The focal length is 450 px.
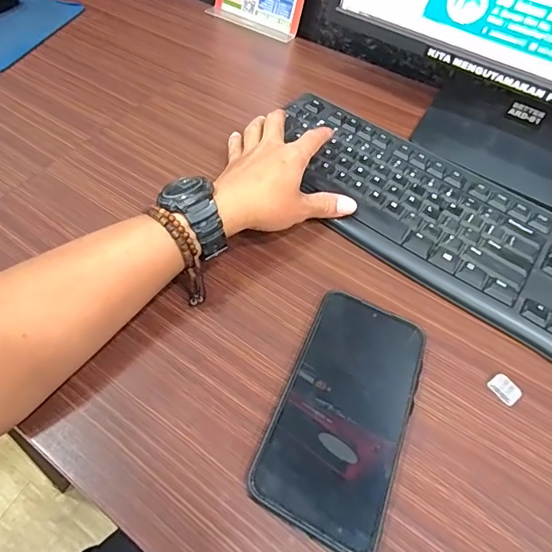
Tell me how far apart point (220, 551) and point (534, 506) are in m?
0.199

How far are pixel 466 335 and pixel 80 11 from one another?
2.221ft

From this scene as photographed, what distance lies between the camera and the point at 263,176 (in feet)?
1.175

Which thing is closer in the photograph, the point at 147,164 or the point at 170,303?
the point at 170,303

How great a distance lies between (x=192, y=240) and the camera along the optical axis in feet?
1.057

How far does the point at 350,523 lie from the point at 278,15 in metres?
0.629

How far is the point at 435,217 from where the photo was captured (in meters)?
0.439

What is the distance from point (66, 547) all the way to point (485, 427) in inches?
34.12

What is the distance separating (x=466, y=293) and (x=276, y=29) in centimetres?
48.3

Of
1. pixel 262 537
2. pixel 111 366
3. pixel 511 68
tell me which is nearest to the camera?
pixel 262 537

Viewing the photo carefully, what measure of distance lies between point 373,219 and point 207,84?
0.294 m

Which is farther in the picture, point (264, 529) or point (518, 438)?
point (518, 438)

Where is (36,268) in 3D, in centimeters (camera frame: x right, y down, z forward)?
(-15.8, -0.6, 28.4)

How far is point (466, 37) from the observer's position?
1.540ft

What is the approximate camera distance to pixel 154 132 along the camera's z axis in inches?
19.39

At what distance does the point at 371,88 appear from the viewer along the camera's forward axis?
2.014ft

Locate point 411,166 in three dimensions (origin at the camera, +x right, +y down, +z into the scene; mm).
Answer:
(138, -117, 473)

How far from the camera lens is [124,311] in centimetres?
31.7

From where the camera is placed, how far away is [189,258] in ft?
1.063

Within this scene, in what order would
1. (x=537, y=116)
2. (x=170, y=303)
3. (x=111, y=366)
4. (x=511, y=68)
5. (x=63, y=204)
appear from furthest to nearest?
(x=537, y=116) → (x=511, y=68) → (x=63, y=204) → (x=170, y=303) → (x=111, y=366)

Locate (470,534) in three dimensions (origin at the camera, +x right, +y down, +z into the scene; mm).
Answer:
(112, 147, 320)

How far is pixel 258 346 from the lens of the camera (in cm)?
36.4

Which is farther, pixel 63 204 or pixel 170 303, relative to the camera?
pixel 63 204
